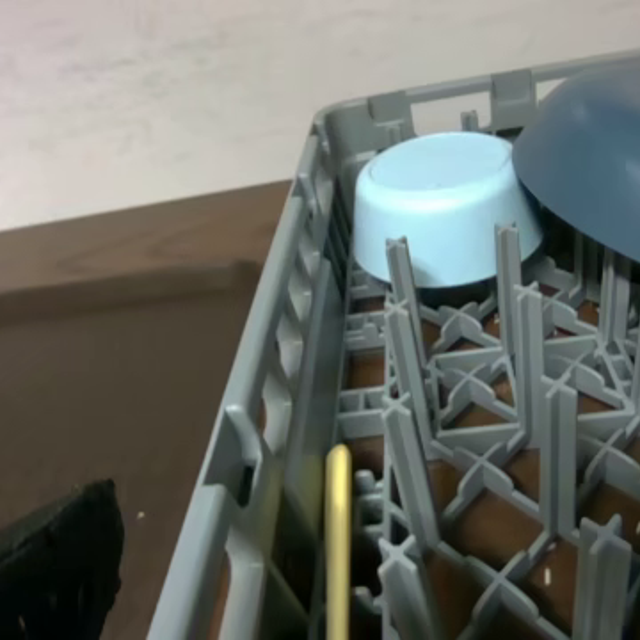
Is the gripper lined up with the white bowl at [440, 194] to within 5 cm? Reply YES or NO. YES.
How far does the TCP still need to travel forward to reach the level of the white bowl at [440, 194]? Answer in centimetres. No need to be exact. About 23 cm along the axis.
